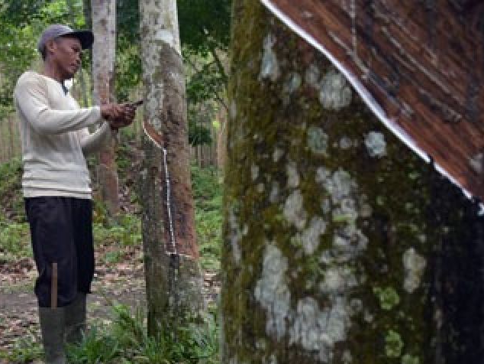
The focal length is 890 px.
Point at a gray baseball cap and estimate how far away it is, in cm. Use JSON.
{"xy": [65, 31], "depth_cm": 408.8}
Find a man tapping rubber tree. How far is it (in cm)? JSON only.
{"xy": [60, 184], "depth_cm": 410.7}
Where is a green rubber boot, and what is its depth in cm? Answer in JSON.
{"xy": [56, 342], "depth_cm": 427.5}
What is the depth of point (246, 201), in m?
2.064
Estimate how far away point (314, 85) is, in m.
1.957
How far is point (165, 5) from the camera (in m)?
4.113
